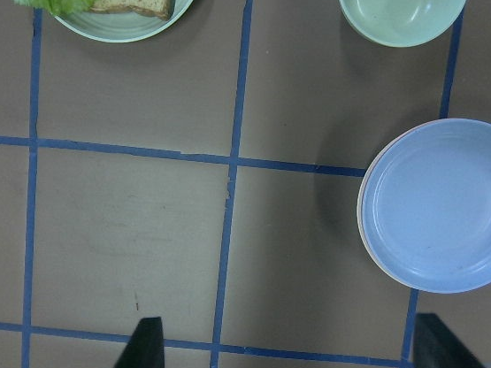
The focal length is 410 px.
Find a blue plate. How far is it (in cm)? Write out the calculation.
Pixel: (447, 198)
Edges: (445, 119), (445, 292)
Size in the image = 292 − 119 = 173 px
Physical size ≈ 20.3 cm
Depth = focal length × physical size ÷ size in the image = 410 × 20.3 ÷ 173 = 48.1 cm
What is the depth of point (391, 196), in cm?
49.2
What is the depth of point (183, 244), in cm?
50.8
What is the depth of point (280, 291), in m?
0.515
